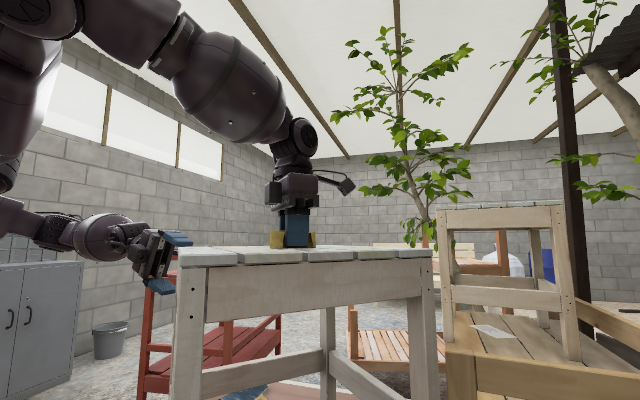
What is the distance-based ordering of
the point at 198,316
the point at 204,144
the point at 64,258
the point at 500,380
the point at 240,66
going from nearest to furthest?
the point at 198,316 < the point at 240,66 < the point at 500,380 < the point at 64,258 < the point at 204,144

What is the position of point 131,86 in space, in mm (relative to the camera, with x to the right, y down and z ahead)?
(-2176, -1310, 3230)

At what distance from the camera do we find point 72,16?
27.7cm

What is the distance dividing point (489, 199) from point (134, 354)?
238.22 inches

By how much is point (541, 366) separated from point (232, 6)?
8.977ft

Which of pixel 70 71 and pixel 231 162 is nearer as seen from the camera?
pixel 70 71

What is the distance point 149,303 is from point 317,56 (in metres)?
2.741

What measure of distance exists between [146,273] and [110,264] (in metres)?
2.991

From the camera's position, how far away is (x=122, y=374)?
224.4 centimetres

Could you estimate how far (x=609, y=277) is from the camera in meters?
4.836

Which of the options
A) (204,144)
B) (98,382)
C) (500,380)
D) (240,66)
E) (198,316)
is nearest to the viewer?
(198,316)

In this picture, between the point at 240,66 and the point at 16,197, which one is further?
the point at 16,197

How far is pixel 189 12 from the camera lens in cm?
239.7

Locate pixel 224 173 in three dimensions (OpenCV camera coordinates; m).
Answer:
(-1.649, -0.457, 4.830)

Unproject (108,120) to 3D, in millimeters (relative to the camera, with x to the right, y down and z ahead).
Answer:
(-2219, -834, 2935)

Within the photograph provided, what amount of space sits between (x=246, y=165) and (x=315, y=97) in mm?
2288

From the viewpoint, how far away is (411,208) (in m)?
5.952

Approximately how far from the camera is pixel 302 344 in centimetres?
287.5

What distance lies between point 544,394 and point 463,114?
4702 mm

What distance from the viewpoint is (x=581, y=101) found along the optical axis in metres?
3.918

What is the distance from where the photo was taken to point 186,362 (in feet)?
0.898

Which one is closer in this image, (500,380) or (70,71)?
(500,380)

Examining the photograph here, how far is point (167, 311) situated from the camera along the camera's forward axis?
11.724 ft
